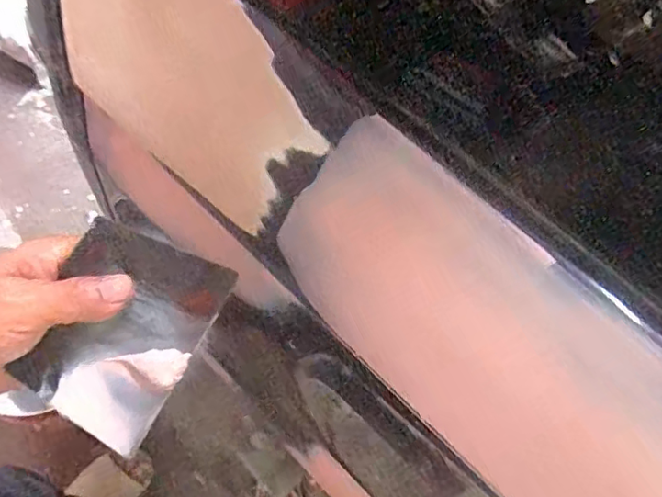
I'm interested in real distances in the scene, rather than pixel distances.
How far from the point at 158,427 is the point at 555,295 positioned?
1.12 metres

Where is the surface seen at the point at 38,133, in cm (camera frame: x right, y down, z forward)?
(-79.6, -31.2, 154.8)

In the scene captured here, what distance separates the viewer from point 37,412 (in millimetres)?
992

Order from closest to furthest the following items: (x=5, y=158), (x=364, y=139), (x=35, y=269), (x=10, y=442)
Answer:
(x=364, y=139) → (x=35, y=269) → (x=10, y=442) → (x=5, y=158)

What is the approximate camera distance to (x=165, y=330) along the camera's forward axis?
333 mm

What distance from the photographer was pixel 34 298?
0.30 m

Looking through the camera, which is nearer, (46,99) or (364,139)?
(364,139)

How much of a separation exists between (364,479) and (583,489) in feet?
0.97

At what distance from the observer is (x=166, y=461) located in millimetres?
1214

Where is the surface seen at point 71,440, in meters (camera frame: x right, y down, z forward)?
(-0.525, 0.387, 1.163)

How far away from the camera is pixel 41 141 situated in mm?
1546

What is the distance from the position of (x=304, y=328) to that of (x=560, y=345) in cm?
18.8

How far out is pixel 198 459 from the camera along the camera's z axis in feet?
3.99

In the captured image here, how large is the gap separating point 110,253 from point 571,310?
0.795 feet

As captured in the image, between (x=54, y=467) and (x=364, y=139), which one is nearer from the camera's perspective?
(x=364, y=139)

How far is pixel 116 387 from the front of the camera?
1.083ft

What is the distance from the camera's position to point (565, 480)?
1.030ft

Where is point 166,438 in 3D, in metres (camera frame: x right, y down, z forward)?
(-0.350, 0.404, 1.231)

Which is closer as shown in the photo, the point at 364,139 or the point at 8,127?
the point at 364,139

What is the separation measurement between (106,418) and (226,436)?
951 mm

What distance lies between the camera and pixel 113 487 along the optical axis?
1.20 meters

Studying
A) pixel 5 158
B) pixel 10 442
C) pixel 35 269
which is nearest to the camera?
pixel 35 269

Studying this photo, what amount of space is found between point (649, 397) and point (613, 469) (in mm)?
50
